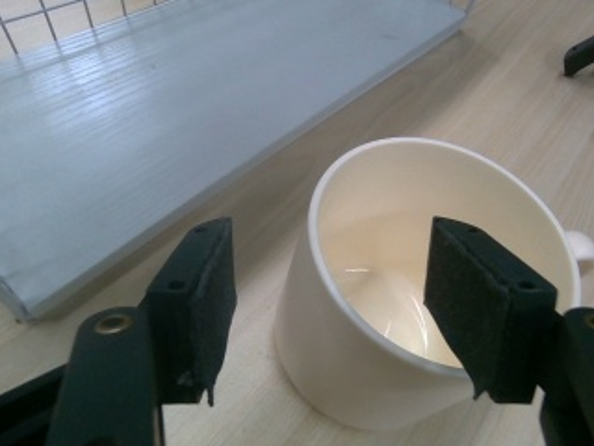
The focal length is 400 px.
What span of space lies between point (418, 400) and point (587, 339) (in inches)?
2.61

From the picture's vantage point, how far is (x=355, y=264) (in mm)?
207

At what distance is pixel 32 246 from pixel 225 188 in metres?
0.10

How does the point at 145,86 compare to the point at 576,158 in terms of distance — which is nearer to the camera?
the point at 145,86

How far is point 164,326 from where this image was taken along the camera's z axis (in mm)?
71

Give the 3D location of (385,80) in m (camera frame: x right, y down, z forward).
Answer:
(0.067, -0.108, 0.306)

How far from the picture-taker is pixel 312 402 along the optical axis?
0.16 meters

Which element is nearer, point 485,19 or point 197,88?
point 197,88

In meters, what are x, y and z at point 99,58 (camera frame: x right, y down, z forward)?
(-0.125, -0.103, 0.251)

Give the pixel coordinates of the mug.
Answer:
(418, 300)

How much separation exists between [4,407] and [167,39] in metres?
0.27

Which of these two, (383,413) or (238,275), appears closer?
(383,413)

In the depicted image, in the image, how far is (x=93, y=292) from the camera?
0.601 feet

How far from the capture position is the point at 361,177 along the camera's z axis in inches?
6.06

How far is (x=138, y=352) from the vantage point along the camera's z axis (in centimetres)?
6.1

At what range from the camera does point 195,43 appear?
27.4cm

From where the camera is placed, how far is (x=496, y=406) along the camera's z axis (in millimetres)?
182

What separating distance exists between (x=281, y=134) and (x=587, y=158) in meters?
0.23
